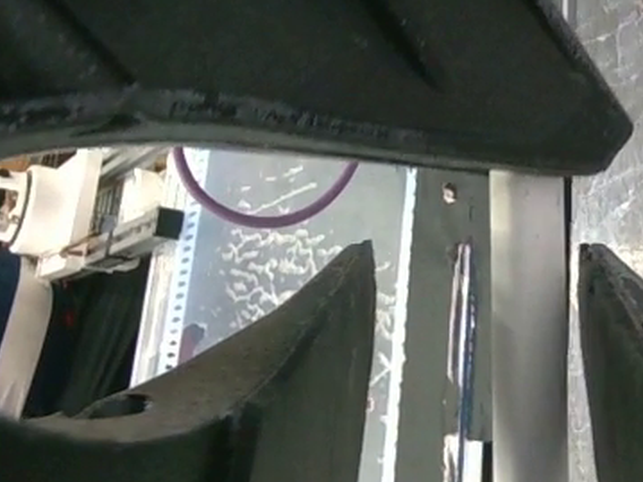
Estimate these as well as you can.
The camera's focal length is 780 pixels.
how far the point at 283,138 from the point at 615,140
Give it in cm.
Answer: 6.0 cm
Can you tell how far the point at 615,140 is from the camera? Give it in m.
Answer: 0.125 m
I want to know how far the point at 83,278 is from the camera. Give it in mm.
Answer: 1099 mm
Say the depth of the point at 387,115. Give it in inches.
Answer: 4.2 in
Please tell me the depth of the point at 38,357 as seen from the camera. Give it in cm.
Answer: 106.7 cm
